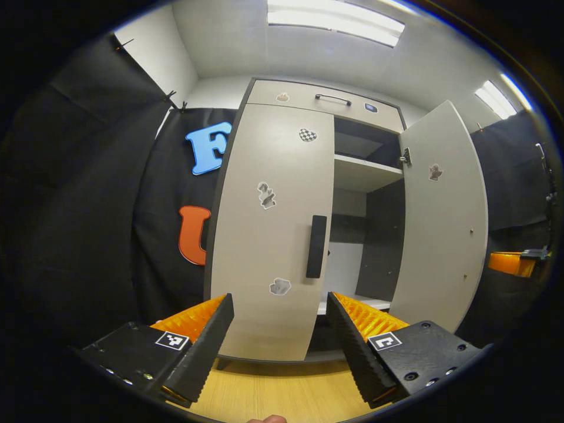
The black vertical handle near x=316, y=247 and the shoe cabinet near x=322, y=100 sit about 47.0 centimetres from each other.
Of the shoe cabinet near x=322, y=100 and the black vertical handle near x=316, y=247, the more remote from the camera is the shoe cabinet.
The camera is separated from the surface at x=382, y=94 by 149.4 centimetres.
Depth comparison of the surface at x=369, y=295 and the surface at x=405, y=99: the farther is the surface at x=405, y=99.
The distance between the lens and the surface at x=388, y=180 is 51.1 centimetres.
